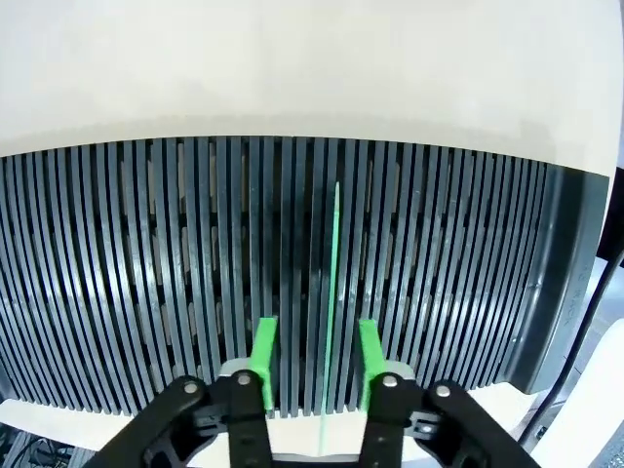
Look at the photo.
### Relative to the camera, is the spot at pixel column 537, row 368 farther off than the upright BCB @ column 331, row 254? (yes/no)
yes

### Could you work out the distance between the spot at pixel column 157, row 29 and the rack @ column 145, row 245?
12 centimetres

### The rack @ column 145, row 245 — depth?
17 centimetres

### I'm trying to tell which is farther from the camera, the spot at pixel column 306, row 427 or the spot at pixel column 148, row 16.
the spot at pixel column 306, row 427

